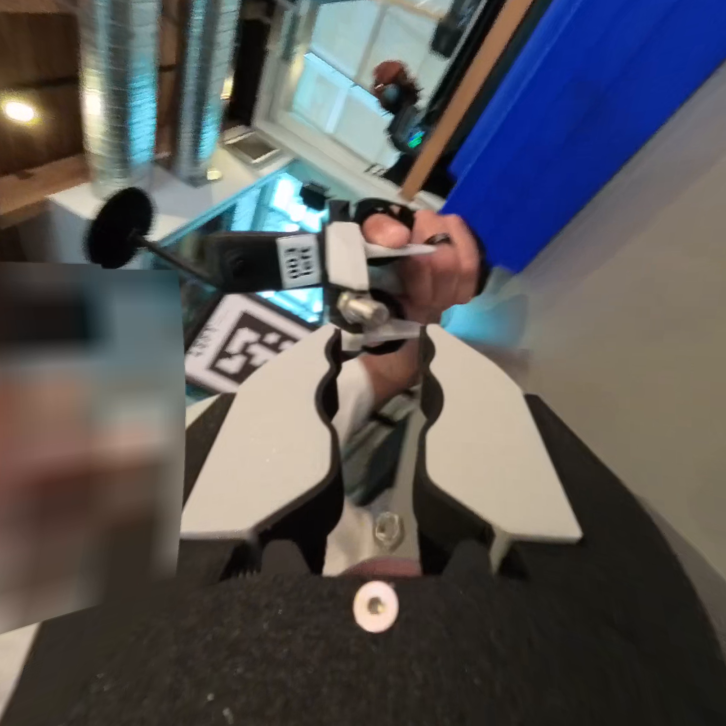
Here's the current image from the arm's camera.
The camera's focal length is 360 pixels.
Which of the bolt near column 360, row 308 and the black-and-white marker near column 248, row 345 is at the greater distance from the camera? Answer: I think the black-and-white marker.
Which of pixel column 262, row 456 and pixel column 634, row 2 is at the greater distance from the camera? Answer: I think pixel column 634, row 2.
Which of pixel column 577, row 532 and pixel column 454, row 125 is at the greater distance from the camera? Answer: I think pixel column 454, row 125.
Which of pixel column 322, row 399 and pixel column 231, row 106 is at the greater distance from the camera? Answer: I think pixel column 231, row 106.
What's the range from the camera to pixel column 10, row 50? Use metres. Answer: Looks like 2.319 metres.
